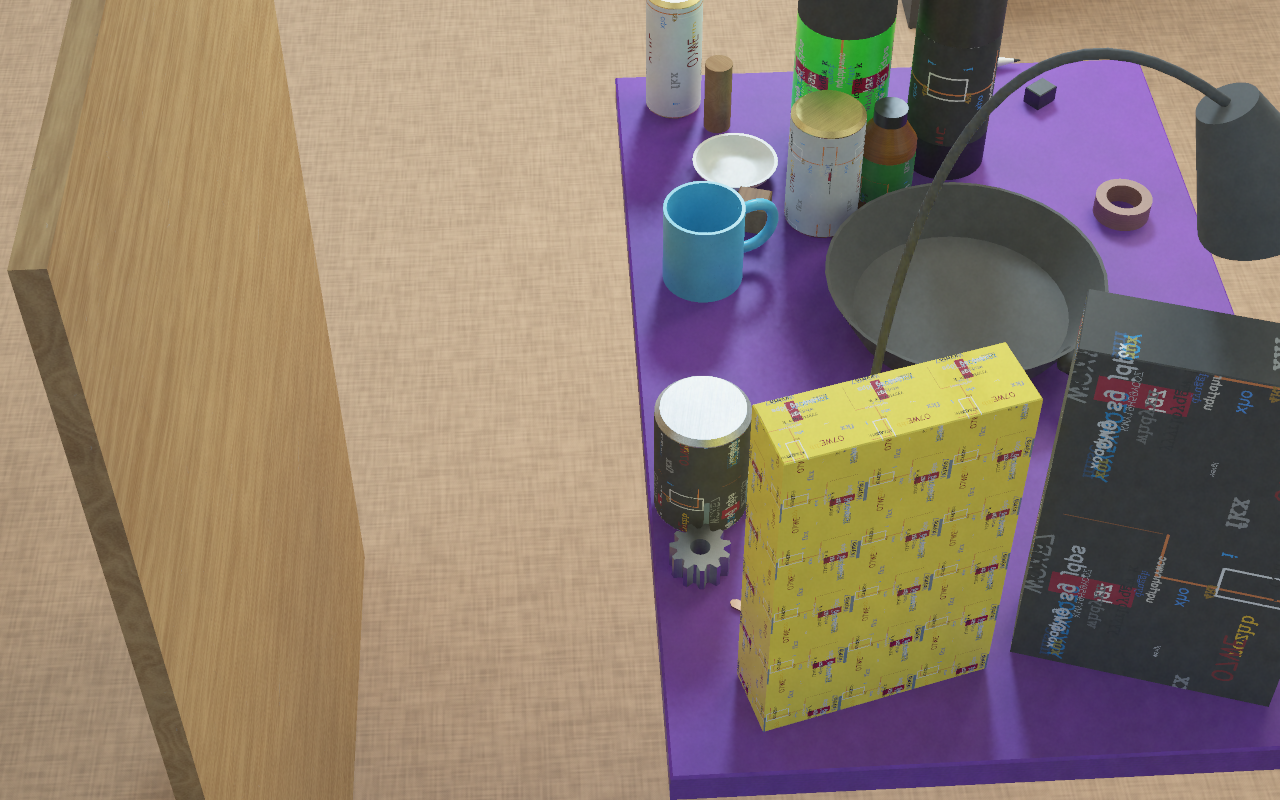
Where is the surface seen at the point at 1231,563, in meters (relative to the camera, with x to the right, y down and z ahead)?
(0.400, 0.111, 1.339)

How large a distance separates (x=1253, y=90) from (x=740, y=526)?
1.742ft

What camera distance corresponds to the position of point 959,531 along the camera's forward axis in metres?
1.323

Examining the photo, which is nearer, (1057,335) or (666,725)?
(666,725)

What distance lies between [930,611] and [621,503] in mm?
1182

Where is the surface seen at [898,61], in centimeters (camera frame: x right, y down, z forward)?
(41.5, -54.4, 318.1)

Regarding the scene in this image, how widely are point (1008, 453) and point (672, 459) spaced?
0.987 feet

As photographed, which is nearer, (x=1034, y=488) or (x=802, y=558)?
(x=802, y=558)

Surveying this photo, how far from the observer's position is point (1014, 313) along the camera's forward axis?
1712mm

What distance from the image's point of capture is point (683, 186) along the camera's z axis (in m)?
1.714

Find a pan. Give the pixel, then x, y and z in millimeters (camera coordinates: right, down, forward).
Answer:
(965, 276), at (287, -109, 1744)

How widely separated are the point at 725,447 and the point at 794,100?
1.549ft

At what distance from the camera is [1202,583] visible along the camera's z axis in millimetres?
1360

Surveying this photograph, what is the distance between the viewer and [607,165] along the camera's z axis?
3004 millimetres

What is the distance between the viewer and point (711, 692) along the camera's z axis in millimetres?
1445

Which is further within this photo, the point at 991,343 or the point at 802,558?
the point at 991,343

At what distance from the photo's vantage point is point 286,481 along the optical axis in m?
1.821

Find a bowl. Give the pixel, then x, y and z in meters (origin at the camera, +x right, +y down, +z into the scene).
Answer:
[735, 160], at (0.089, -0.224, 1.854)

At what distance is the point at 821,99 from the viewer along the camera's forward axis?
1.728 metres
